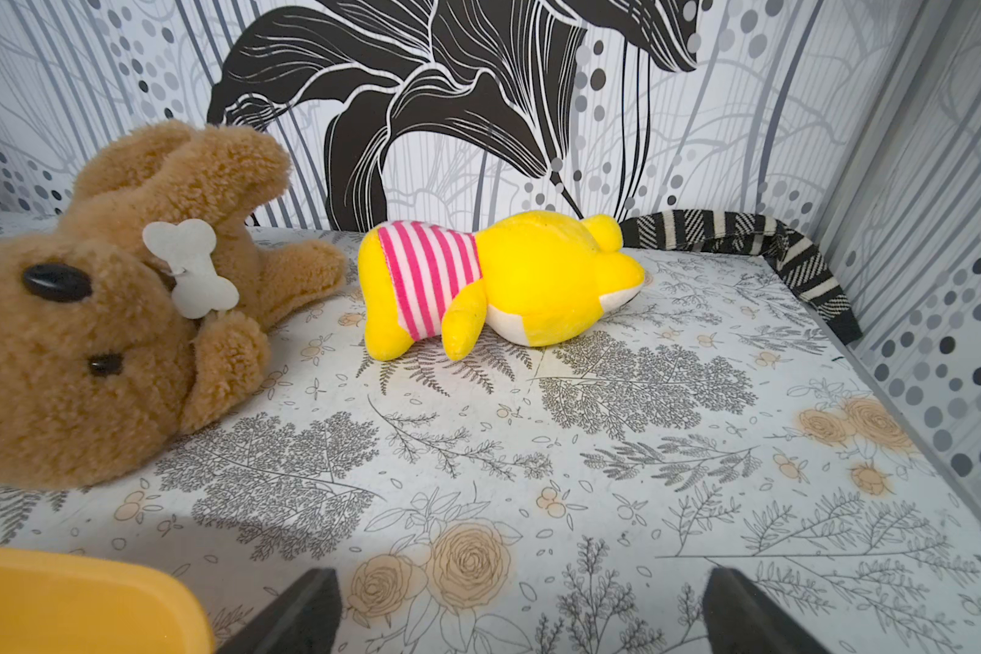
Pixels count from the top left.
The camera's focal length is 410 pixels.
tool tip to the brown plush bear at (x=68, y=344) - 0.225 m
tool tip to the yellow-orange storage box at (x=68, y=616) - 0.165 m
tool tip to the yellow plush toy at (x=512, y=281) - 0.204 m
